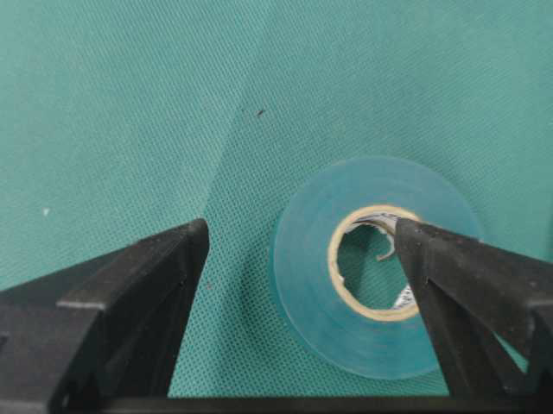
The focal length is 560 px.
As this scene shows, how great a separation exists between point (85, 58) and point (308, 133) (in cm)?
8.3

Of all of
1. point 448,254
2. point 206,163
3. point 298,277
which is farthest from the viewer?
point 206,163

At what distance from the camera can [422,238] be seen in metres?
0.132

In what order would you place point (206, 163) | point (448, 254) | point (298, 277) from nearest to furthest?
1. point (448, 254)
2. point (298, 277)
3. point (206, 163)

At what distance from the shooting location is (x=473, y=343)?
122mm

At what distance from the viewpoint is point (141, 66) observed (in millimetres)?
199

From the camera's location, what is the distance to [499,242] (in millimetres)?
202

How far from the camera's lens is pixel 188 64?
0.663 feet

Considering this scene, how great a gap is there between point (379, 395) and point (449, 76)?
0.121 meters

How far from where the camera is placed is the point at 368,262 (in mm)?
194

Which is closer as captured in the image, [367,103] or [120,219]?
[120,219]

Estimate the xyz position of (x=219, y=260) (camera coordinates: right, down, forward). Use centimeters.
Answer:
(-1.8, 1.5, 18.8)

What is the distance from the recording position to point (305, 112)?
0.669 feet

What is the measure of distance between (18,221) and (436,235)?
0.431 feet

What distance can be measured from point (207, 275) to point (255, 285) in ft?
0.053

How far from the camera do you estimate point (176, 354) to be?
0.426ft

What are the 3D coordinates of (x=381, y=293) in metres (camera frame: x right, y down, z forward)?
(0.037, 0.027, 0.192)

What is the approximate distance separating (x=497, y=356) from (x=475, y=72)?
13.2cm

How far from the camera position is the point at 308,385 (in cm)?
18.3

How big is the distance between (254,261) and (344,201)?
0.037 m

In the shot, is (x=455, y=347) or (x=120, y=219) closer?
(x=455, y=347)

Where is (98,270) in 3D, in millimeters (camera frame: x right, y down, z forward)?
(-33, 10, 106)

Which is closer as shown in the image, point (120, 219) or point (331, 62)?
point (120, 219)
